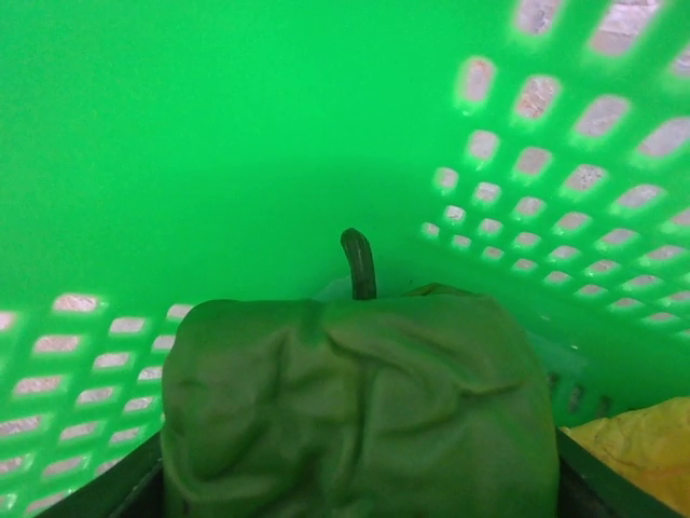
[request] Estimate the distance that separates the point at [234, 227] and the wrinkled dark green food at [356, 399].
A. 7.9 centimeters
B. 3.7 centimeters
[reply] B
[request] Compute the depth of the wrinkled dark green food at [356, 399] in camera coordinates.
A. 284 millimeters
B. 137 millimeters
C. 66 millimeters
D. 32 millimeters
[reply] C
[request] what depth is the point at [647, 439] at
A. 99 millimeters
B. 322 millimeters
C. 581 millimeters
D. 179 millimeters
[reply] A
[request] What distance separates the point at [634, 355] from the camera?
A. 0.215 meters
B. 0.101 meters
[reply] B
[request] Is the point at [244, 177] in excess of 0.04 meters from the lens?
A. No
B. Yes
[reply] B
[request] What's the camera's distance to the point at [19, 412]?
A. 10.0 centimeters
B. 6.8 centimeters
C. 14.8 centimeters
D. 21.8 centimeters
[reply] B
